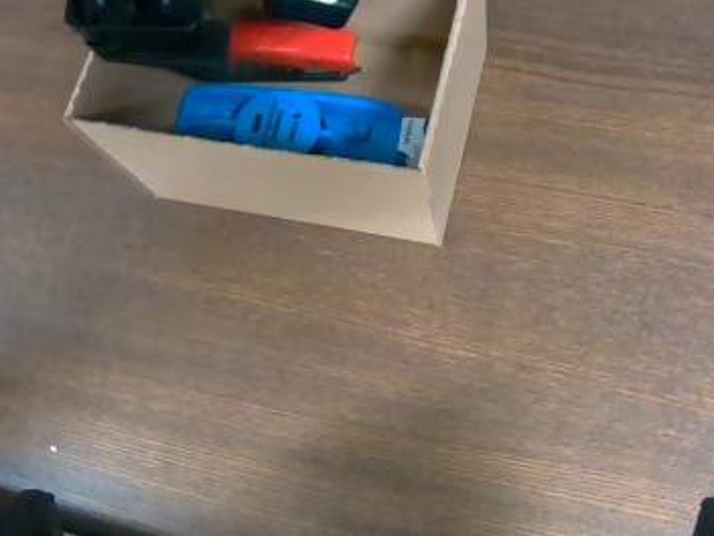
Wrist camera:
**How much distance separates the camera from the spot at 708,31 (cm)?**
39.7 cm

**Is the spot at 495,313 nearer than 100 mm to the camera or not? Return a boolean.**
False

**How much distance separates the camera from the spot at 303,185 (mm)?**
355 mm

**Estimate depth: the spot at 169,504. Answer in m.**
0.379 m

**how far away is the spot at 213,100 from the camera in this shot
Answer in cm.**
41.6 cm

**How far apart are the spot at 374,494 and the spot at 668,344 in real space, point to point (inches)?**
7.1 in

